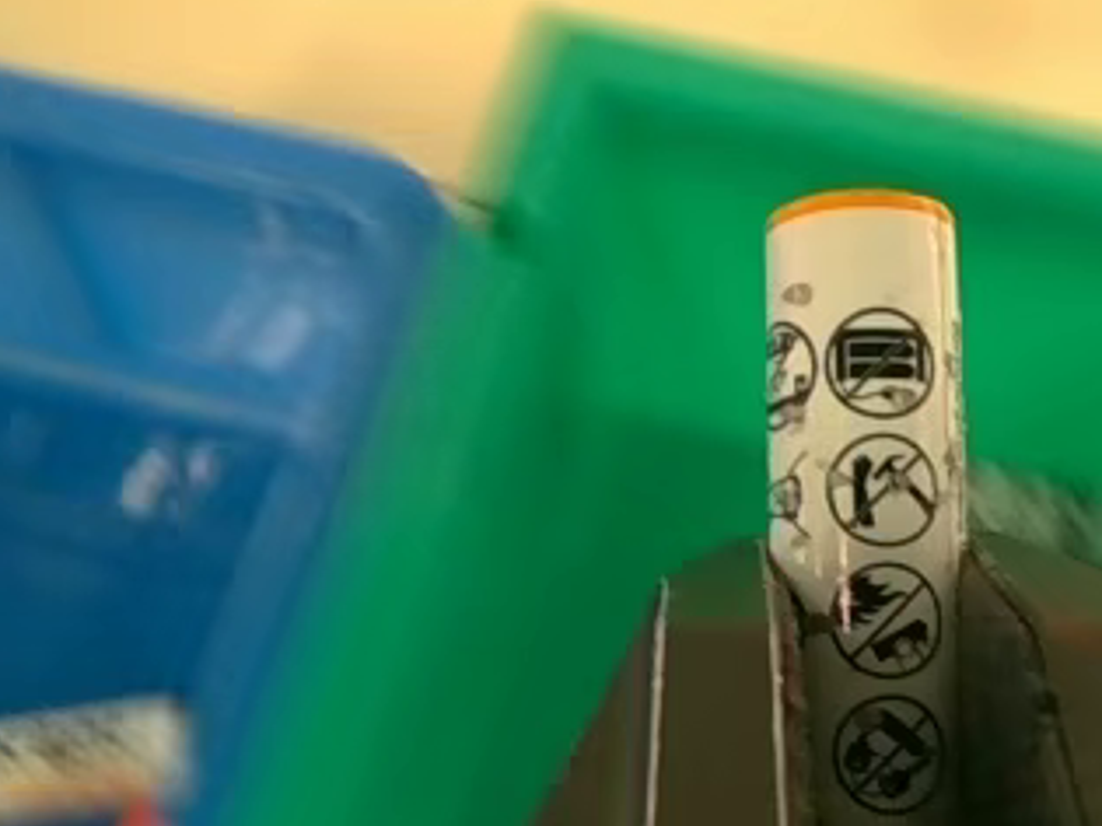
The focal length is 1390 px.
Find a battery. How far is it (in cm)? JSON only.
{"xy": [862, 418], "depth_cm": 8.9}
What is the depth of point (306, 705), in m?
0.144
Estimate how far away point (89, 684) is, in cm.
20.4
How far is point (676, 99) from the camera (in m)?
0.179
